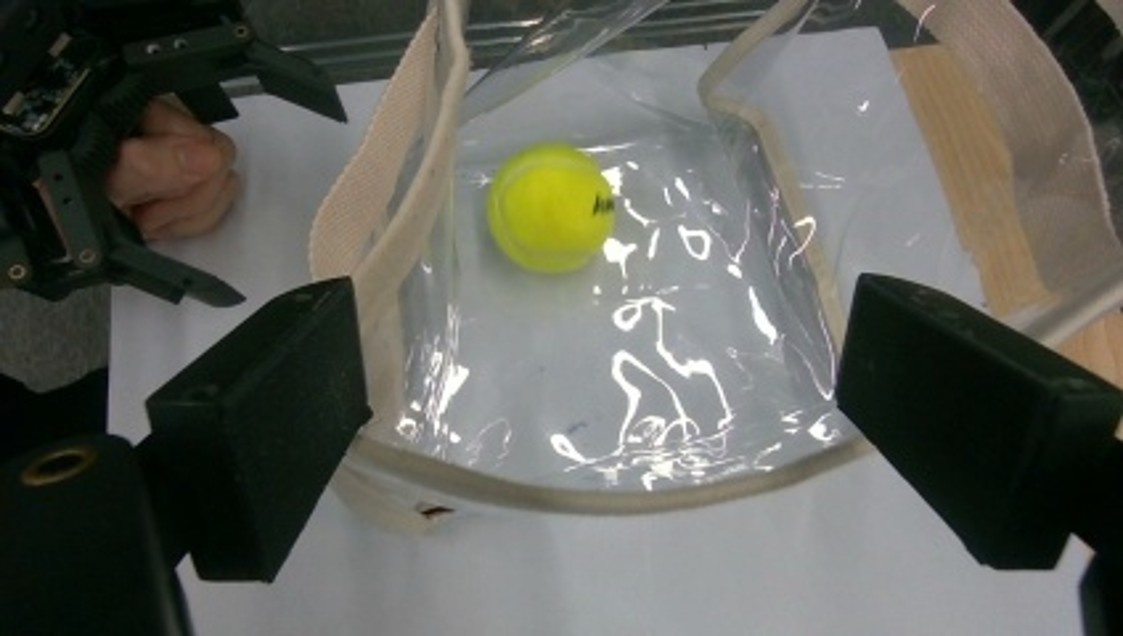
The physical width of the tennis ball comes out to 0.067m.
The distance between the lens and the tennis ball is 0.286m.
